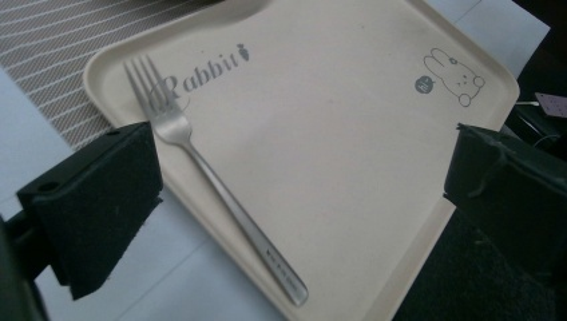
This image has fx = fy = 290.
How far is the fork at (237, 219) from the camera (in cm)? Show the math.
Real size ≈ 21.1 cm
Edge pixels: (129, 61), (296, 306)
Size in pixels = √((296 − 129)² + (306 − 61)²) = 297 px
Depth = focal length × real size ÷ size in pixels = 290 × 21.1 ÷ 297 = 20.6 cm
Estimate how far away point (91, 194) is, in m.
0.062
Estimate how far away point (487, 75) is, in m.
0.348
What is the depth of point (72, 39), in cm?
21.9
